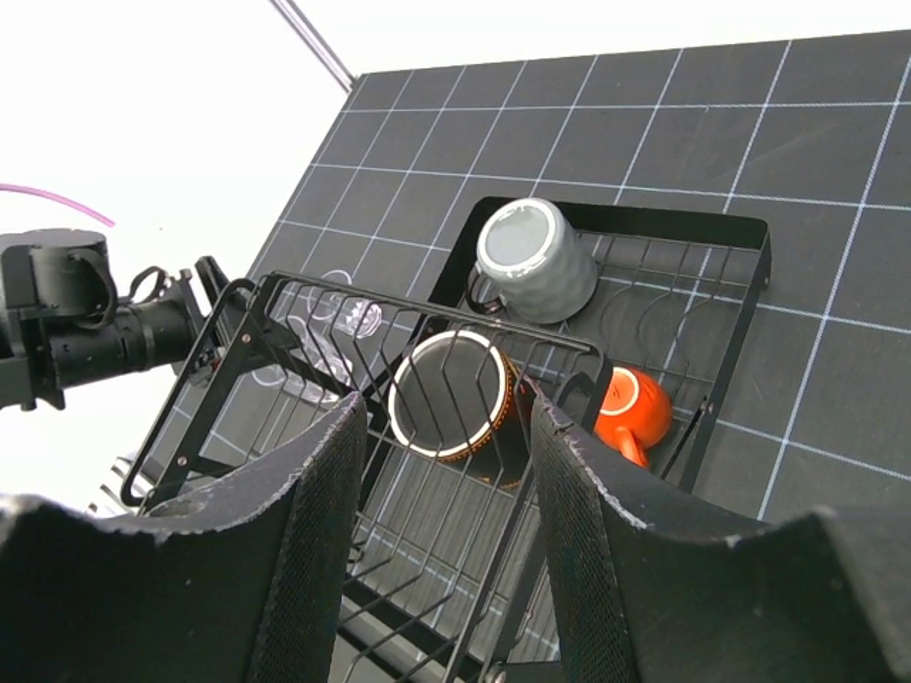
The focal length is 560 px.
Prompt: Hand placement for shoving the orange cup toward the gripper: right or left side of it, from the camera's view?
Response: right

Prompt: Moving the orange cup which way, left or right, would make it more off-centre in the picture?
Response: right

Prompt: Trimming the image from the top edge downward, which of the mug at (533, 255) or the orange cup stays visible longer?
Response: the orange cup

